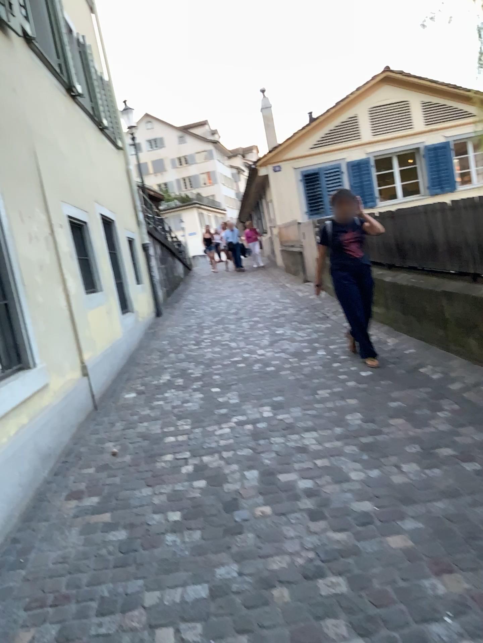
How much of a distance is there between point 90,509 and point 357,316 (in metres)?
2.93

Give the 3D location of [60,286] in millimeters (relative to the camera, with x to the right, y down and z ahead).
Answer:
(-1522, -238, 4547)

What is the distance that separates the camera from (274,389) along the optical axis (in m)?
4.47

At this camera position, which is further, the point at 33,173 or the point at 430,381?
the point at 33,173

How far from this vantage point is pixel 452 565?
2.03 meters

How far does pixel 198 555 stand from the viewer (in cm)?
231

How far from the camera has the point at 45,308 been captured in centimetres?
412

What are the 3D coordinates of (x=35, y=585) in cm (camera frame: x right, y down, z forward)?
(-86, 113, 225)

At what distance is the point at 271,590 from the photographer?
6.66 ft

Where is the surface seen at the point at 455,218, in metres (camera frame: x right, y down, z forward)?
(1.72, -0.77, 4.30)

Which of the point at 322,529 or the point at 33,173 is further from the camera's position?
the point at 33,173

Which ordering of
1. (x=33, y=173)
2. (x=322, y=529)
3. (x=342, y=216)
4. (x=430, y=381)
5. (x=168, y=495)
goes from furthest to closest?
(x=342, y=216) > (x=33, y=173) > (x=430, y=381) > (x=168, y=495) > (x=322, y=529)

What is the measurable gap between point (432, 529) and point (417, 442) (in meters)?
0.88

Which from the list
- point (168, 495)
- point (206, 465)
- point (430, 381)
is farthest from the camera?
point (430, 381)

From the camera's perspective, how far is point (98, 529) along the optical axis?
262 centimetres

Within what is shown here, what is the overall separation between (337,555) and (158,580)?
0.73m

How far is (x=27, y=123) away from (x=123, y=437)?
8.93 feet

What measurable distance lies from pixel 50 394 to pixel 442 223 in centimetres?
336

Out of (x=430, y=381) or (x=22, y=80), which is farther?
(x=22, y=80)

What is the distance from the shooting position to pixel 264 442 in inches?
134

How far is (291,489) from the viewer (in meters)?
2.76

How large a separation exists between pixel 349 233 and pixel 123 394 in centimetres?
251

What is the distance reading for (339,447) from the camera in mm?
3172
